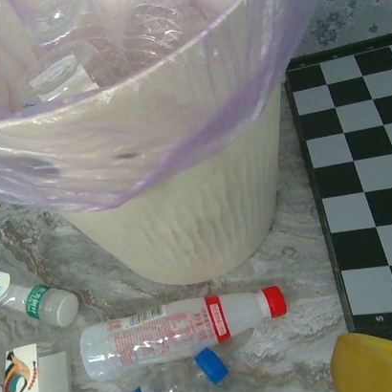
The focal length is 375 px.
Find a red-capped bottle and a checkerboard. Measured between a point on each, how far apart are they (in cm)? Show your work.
Red-capped bottle: pixel (166, 333), depth ~ 35.4 cm
Checkerboard: pixel (385, 166), depth ~ 37.7 cm
Difference in the image plane ~ 27.7 cm
Depth difference = 37.7 - 35.4 = 2.3 cm
Straight-line distance = sqrt(difference in the image plane**2 + depth difference**2) = sqrt(27.7**2 + 2.3**2) = 27.8 cm
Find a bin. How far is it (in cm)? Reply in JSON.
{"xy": [175, 224], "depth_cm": 29.7}
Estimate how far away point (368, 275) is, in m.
0.333
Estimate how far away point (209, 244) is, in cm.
34.4
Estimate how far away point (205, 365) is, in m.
0.338
